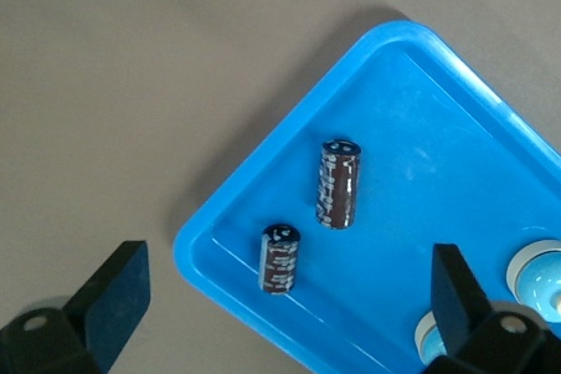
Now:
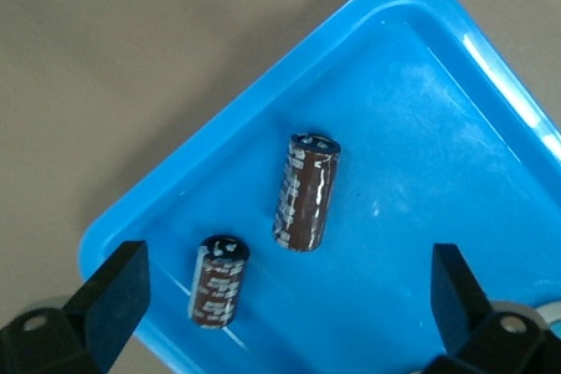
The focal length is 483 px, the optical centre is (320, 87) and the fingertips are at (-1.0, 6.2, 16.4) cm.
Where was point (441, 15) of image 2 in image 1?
[425, 45]
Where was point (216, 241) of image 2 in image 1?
[274, 229]
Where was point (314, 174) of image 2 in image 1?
[344, 171]
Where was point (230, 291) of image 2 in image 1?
[290, 265]
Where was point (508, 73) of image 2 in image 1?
[479, 80]
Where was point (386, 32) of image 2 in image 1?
[386, 60]
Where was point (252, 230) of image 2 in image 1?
[300, 217]
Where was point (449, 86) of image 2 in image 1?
[437, 91]
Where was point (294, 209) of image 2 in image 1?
[332, 199]
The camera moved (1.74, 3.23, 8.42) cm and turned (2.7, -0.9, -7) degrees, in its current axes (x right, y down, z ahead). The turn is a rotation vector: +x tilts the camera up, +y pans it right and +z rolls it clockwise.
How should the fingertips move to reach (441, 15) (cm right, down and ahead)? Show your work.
Same point in image 1: (425, 45)
Lens distortion: small
Without the rotation = (425, 45) rotated by (-2.7, 0.9, 7) degrees = (436, 81)
Parallax in y = 81 - 15 = 66 px
Pixels from centre = 81 - 87 = -6 px
Depth = (focal length * move down - pixels from centre * move ahead) / parallax = (483 * 3.23 - (-6) * 8.42) / 66 = (1560.09 - (-50.52)) / 66 = 1610.61 / 66 = 24.4 cm
Right of the camera = (x - centre x) * depth / focal length = (441 - 320) * 24.4 / 483 = 6.1 cm
Down from the camera = (y - centre y) * depth / focal length = (15 - 87) * 24.4 / 483 = -3.6 cm
Offset = (right, down, depth) - fingertips = (6.1, -3.6, 24.4) - (-1.0, 6.2, 16.4) = (7.1, -9.8, 8.0) cm
Between the fingers? no
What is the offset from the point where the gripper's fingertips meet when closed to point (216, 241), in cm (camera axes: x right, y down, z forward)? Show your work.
Same point in image 1: (274, 229)
Lens distortion: small
Without the rotation = (274, 229) rotated by (-2.7, 0.9, 7) degrees = (262, 247)
Parallax in x = 262 - 216 = 46 px
Pixels from centre = 262 - 320 = -58 px
Depth = (focal length * move right - pixels from centre * move ahead) / parallax = (483 * 1.74 - (-58) * 8.42) / 46 = (840.42 - (-488.36)) / 46 = 1328.78 / 46 = 28.9 cm
Right of the camera = (x - centre x) * depth / focal length = (216 - 320) * 28.9 / 483 = -6.2 cm
Down from the camera = (y - centre y) * depth / focal length = (241 - 87) * 28.9 / 483 = 9.2 cm
Offset = (right, down, depth) - fingertips = (-6.2, 9.2, 28.9) - (-1.0, 6.2, 16.4) = (-5.2, 3.0, 12.5) cm
Between the fingers? no
